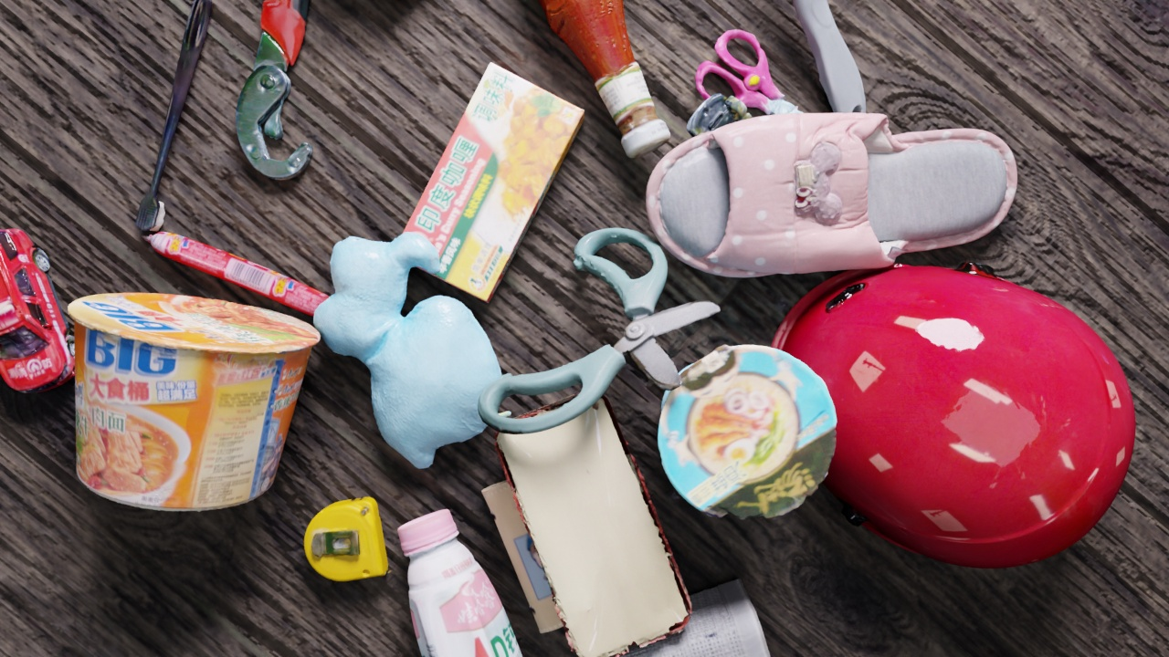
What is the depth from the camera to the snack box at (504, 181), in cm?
60.9
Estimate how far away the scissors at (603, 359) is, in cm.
56.2
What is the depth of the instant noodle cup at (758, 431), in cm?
56.8
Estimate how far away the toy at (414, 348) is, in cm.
59.5
